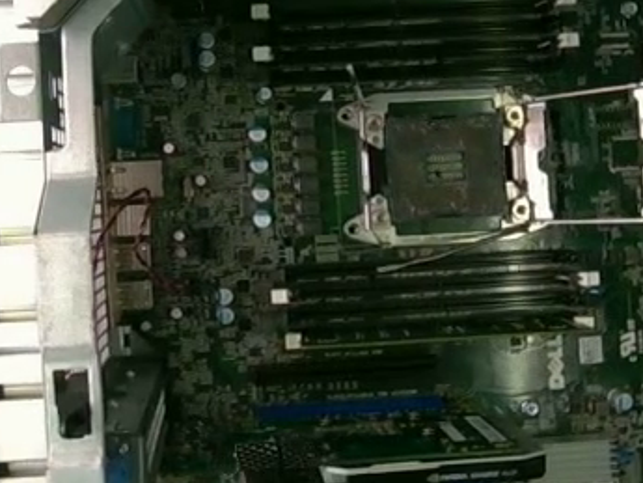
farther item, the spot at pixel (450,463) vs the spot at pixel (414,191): The spot at pixel (414,191)
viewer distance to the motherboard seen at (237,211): 35.9 cm
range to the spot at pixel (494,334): 37.5 cm
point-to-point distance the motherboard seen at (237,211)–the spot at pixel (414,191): 8.7 cm
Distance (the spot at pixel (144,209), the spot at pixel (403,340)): 14.2 cm
